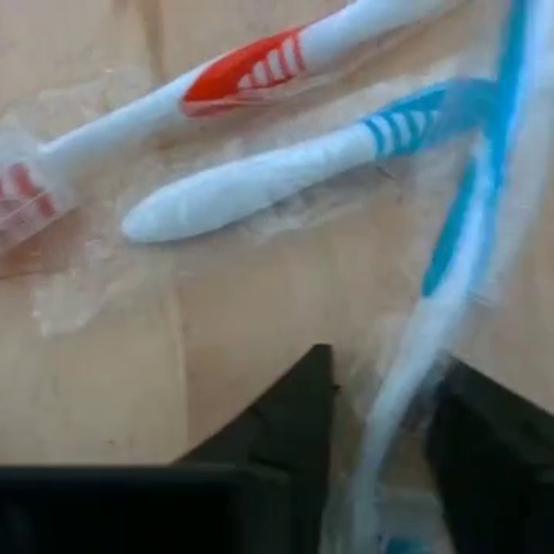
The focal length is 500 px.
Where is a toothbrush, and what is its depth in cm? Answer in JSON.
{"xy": [193, 206], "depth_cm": 10.1}
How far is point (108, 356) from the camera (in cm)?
10.2
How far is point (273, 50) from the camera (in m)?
0.107
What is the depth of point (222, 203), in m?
0.102
